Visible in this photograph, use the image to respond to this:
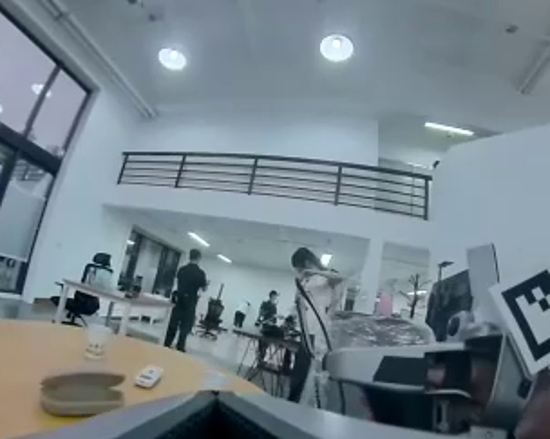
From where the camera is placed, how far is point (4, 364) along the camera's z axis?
353mm

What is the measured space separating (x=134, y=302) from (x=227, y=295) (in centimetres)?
351.8

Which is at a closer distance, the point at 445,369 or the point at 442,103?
the point at 445,369

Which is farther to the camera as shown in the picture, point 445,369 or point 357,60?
point 357,60

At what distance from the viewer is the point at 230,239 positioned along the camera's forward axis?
18.667ft

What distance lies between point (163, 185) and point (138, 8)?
11.038 ft

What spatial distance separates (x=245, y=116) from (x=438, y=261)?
14.018ft

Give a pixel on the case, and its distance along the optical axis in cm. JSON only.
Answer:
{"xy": [82, 392], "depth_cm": 36.2}

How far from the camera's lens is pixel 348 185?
473.4 cm

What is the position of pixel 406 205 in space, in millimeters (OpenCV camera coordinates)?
(2186, -268, 4565)

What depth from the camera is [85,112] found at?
173.84 inches

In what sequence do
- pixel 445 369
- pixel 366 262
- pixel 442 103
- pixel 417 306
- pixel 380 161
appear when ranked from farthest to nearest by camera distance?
pixel 380 161 > pixel 442 103 > pixel 366 262 > pixel 417 306 > pixel 445 369

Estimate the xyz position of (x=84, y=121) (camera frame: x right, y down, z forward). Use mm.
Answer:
(-3518, -2007, 4332)

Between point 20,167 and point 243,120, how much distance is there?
4237 mm

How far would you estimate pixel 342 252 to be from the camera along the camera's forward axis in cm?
497.4

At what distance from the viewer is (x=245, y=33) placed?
14.583ft

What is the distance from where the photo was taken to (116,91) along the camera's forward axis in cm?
495.0

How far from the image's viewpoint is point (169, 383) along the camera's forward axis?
62.1cm
